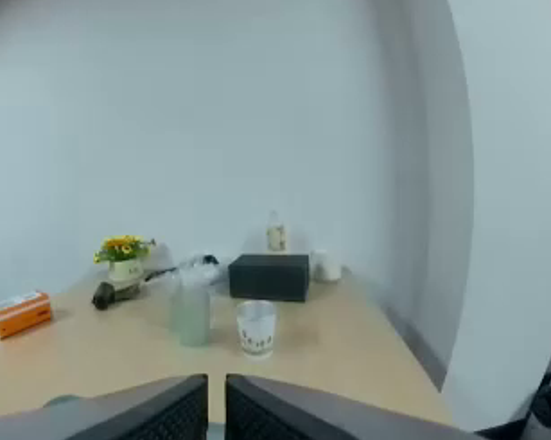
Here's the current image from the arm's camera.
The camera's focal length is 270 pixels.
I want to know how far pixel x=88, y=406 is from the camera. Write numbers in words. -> Two inches.
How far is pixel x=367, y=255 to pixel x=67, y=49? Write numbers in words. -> Sixty inches.
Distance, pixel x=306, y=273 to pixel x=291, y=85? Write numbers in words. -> Twenty-six inches.
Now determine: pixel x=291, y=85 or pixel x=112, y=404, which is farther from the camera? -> Pixel x=291, y=85.
